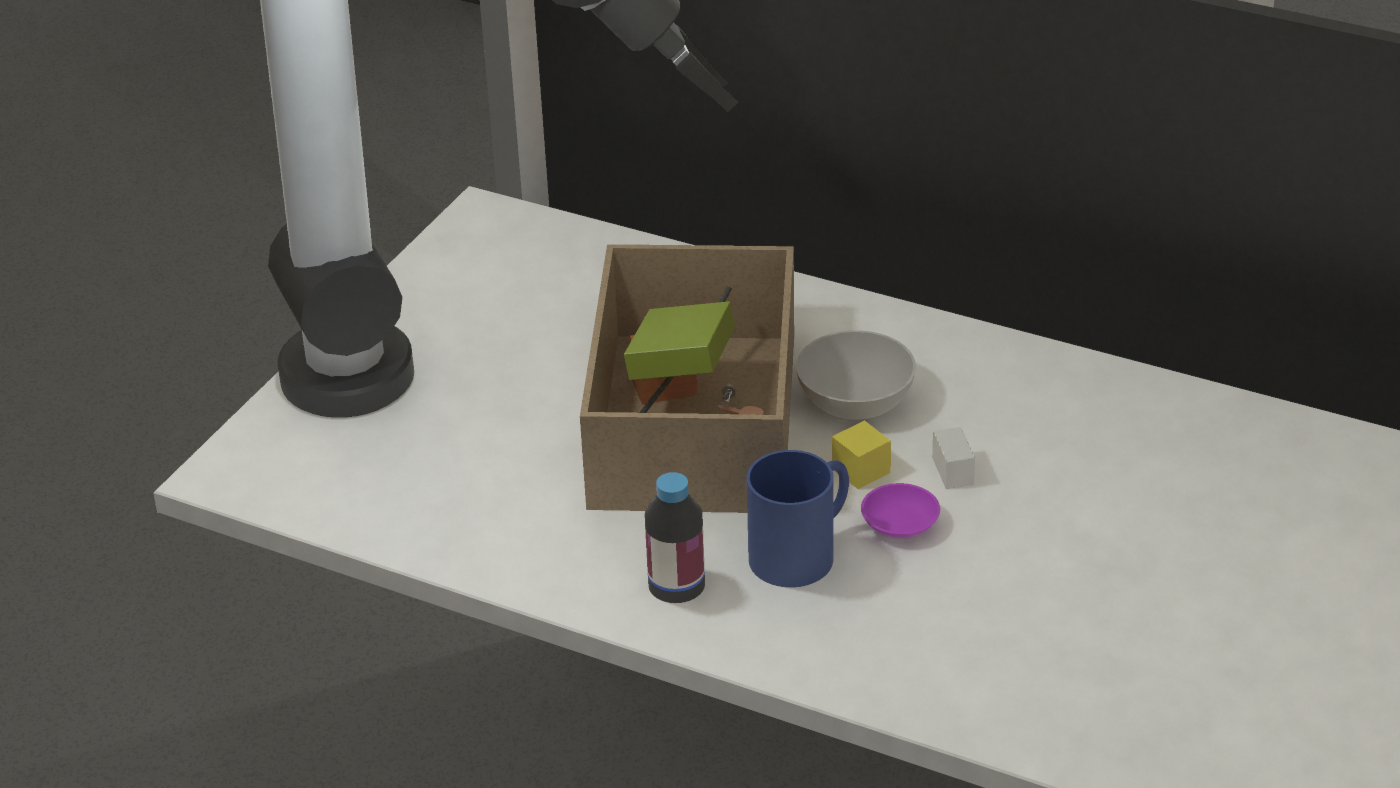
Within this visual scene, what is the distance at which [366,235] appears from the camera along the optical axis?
9.028ft

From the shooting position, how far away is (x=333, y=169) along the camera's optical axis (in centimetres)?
267.4

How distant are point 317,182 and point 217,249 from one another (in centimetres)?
202.6

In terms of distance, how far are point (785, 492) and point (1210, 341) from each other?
677 millimetres

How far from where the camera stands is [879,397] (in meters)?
2.820

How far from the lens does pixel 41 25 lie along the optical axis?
5301 mm

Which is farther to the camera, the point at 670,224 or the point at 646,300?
the point at 670,224

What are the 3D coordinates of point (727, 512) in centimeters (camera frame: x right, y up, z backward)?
(2.8, -11.9, -268.3)

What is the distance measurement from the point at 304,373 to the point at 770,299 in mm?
505

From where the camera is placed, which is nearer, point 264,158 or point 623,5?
point 623,5

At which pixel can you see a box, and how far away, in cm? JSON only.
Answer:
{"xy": [679, 341], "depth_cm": 270.8}

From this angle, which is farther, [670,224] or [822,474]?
[670,224]

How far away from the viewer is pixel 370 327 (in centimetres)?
277.9

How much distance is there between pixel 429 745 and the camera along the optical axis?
366.9 cm

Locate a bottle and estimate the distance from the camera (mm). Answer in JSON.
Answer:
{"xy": [674, 542], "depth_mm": 2530}

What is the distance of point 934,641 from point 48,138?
291.5 centimetres

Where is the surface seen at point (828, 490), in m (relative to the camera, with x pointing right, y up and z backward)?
(0.123, -0.092, -2.543)

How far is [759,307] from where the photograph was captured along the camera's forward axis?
2887mm

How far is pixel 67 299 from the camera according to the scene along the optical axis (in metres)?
4.543
